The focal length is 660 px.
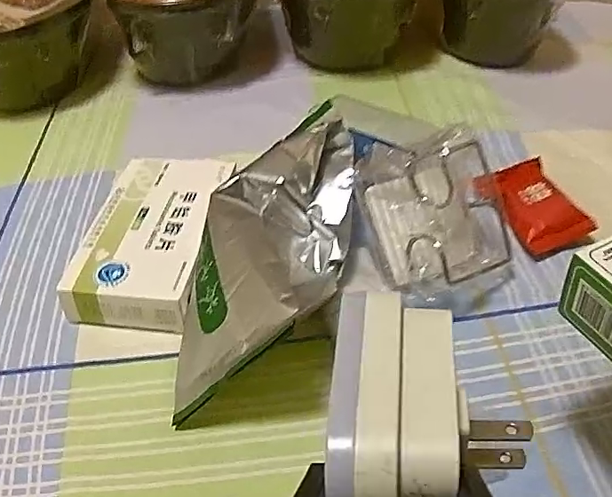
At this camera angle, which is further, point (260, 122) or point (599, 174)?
point (260, 122)

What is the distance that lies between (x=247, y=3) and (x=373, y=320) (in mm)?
406

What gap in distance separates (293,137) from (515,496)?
0.714ft

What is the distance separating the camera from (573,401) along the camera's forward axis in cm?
29.0

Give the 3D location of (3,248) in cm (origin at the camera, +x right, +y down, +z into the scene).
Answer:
(-19.0, -0.4, 38.9)

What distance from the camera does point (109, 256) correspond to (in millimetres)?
341

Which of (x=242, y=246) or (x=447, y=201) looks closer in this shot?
(x=242, y=246)

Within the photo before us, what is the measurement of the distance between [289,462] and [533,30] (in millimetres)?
417

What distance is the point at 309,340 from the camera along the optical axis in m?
0.327

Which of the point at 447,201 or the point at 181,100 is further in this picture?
the point at 181,100

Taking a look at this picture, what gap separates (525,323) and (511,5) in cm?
28.9

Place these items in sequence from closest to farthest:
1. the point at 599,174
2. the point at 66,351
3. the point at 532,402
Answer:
the point at 532,402 → the point at 66,351 → the point at 599,174

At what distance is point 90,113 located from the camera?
0.507 m

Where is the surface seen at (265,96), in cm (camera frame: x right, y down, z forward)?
(-3.4, -11.9, 51.3)

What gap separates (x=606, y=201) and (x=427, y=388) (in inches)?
12.68

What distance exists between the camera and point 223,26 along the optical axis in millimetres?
492

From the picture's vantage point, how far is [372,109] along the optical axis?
39.0cm

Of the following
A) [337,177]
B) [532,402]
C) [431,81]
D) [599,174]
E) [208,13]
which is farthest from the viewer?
[431,81]

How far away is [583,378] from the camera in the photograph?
0.986 feet

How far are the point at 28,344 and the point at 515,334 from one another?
0.831 feet

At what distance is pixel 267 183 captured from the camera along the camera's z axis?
0.337 m

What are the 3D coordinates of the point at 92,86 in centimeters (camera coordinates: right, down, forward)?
(-18.4, -14.0, 54.2)

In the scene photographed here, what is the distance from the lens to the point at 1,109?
20.40 inches
